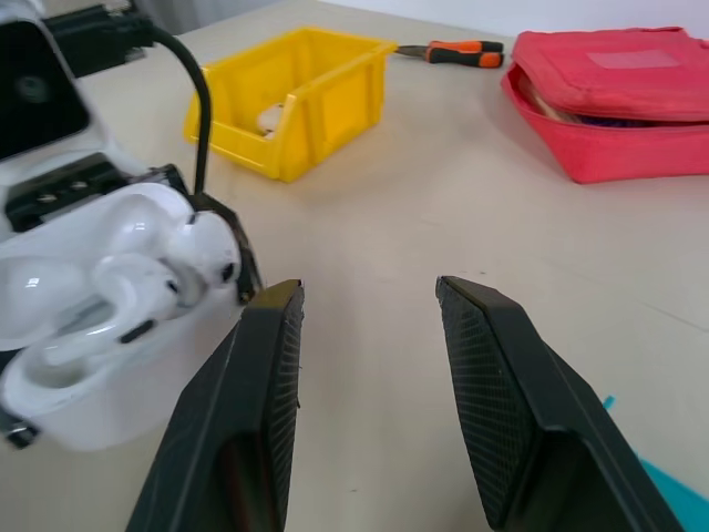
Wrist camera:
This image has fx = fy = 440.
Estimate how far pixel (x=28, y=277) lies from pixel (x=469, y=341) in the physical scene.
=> approximately 3.8 in
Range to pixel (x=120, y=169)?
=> approximately 6.5 in
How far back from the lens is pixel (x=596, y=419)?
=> approximately 2.3 in
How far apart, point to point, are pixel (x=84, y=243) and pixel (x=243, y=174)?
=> approximately 12.7 in
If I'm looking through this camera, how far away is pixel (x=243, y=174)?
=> approximately 16.4 in
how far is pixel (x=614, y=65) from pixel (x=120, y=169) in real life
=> approximately 17.8 in
